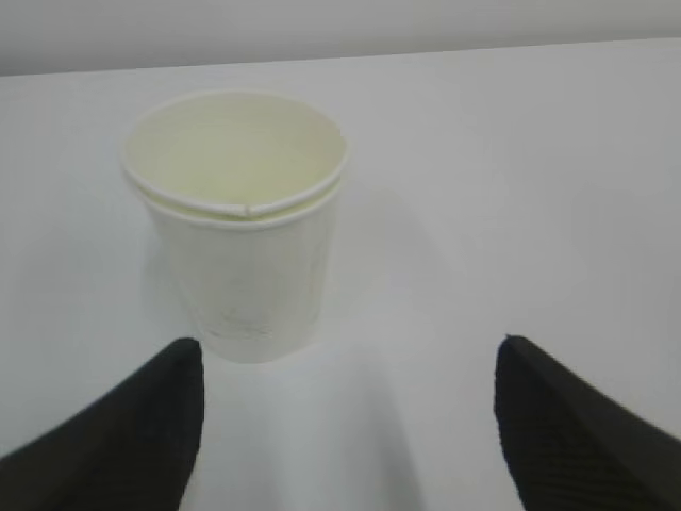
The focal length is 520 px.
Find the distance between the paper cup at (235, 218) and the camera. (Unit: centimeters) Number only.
14.4
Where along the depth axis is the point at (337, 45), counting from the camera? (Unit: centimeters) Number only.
44.8
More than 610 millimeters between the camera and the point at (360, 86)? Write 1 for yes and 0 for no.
0
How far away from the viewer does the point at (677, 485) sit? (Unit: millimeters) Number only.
64
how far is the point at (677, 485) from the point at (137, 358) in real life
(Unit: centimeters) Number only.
18.4
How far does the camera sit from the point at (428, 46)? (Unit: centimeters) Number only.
46.4
